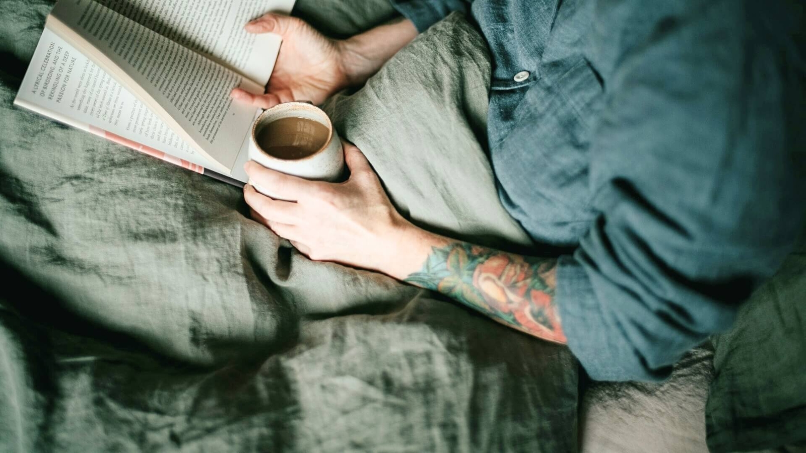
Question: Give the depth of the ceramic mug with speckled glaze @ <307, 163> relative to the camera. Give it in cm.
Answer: 48.1

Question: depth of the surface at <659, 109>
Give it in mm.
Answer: 377

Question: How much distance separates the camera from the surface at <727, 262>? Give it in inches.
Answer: 15.2

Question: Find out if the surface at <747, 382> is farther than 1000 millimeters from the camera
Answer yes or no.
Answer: No

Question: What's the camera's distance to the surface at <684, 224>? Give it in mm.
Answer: 378

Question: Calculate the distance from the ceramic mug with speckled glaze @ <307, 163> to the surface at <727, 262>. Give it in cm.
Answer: 31.6

